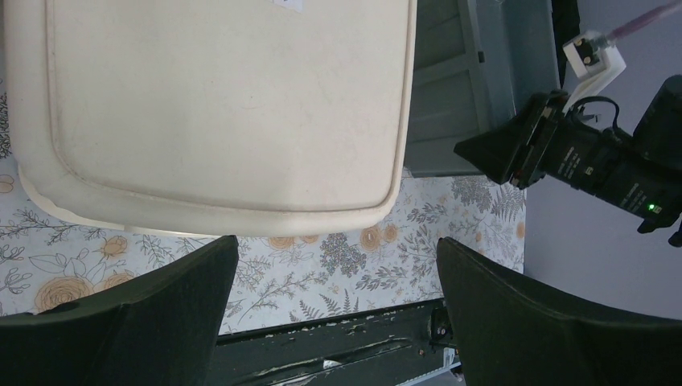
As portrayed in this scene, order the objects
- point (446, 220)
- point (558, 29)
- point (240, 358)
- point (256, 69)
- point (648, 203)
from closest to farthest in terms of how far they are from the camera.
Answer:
point (256, 69), point (648, 203), point (240, 358), point (446, 220), point (558, 29)

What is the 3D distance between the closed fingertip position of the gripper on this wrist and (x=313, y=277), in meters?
0.320

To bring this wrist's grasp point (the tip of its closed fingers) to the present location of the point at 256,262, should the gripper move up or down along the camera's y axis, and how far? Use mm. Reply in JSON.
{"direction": "down", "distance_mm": 59}

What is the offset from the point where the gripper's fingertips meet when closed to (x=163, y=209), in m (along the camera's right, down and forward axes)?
(-0.087, -0.012, 0.023)

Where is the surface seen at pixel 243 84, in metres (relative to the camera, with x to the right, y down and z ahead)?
(-0.057, -0.065, 0.197)

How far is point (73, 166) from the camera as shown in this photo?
0.491 feet

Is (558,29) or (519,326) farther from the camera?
(558,29)

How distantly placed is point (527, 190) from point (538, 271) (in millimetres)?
206

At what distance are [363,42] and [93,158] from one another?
0.186 meters

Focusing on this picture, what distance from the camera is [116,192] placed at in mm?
159

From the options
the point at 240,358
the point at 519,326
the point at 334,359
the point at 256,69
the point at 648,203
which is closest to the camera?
the point at 519,326

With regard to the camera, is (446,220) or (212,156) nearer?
(212,156)

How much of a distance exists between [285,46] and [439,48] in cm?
27.4

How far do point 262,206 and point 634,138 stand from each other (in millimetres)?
310

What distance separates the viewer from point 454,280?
125 millimetres

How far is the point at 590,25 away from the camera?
31.27 inches

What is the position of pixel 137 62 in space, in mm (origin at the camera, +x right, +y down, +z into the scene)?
(-99, -65, 165)

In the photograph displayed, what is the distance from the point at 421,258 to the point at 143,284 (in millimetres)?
534

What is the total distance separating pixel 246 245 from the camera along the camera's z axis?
399mm

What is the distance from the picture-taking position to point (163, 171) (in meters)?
0.172

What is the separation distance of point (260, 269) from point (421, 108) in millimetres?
294

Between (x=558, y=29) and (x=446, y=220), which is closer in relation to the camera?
(x=446, y=220)

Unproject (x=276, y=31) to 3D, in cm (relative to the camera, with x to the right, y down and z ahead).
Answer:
(-4.0, -10.0, 20.9)

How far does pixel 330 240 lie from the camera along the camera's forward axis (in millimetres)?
471

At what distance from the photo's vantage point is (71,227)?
30.1cm

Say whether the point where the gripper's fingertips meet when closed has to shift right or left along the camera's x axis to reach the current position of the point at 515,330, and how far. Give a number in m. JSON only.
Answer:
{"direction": "right", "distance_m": 0.043}

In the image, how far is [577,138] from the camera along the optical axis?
0.324 m
